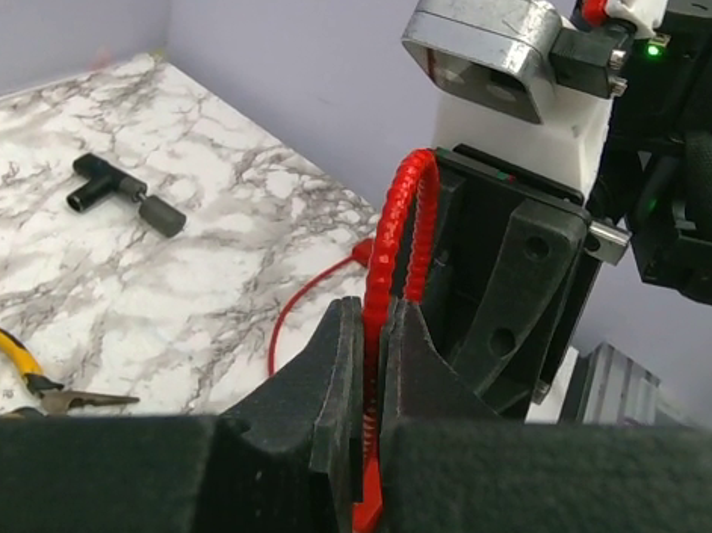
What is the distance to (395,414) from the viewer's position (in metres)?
0.077

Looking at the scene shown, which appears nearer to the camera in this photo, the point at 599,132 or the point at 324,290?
the point at 599,132

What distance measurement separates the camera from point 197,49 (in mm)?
845

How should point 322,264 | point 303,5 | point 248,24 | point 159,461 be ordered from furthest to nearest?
point 248,24
point 303,5
point 322,264
point 159,461

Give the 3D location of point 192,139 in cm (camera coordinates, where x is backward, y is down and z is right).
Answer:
(-74.8, -15.8, -20.2)

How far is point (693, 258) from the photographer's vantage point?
244mm

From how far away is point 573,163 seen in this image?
18.6 cm

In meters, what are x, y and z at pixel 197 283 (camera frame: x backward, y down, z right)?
(-0.605, 0.016, -0.157)

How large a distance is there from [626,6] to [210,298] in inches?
19.93

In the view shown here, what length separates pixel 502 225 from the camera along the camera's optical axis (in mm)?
195

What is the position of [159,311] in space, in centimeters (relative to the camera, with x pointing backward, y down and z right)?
(-56.8, 4.1, -18.1)

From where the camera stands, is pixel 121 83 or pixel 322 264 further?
pixel 121 83

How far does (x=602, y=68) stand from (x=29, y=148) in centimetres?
64.1

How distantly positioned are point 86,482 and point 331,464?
0.038 metres

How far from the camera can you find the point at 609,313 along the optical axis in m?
0.750

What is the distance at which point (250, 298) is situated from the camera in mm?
616

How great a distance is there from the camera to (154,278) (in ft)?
1.935

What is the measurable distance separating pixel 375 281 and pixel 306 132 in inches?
28.61

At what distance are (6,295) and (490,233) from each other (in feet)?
1.547

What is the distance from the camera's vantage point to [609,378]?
2.424 ft

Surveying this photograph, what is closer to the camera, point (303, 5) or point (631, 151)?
point (631, 151)

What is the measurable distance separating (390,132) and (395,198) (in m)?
0.652

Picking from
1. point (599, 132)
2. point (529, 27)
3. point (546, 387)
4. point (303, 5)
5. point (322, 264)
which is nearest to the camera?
point (529, 27)
